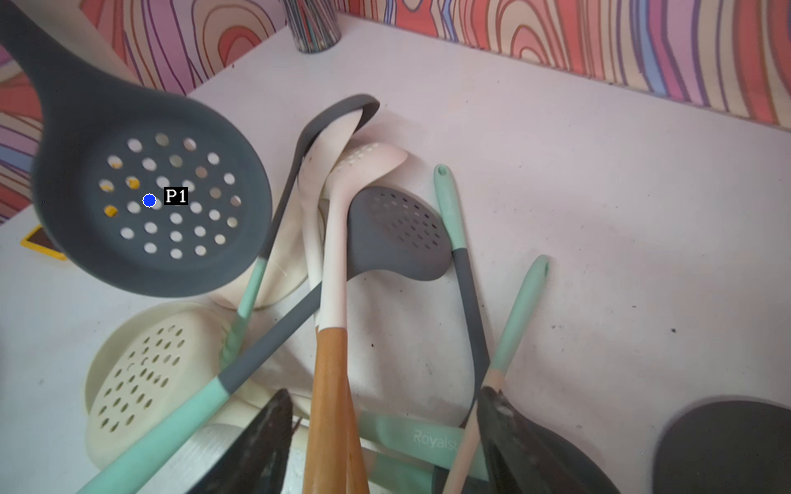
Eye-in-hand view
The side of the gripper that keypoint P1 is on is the left.
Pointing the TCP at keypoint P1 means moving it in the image up.
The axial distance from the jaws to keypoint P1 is 9.1cm.
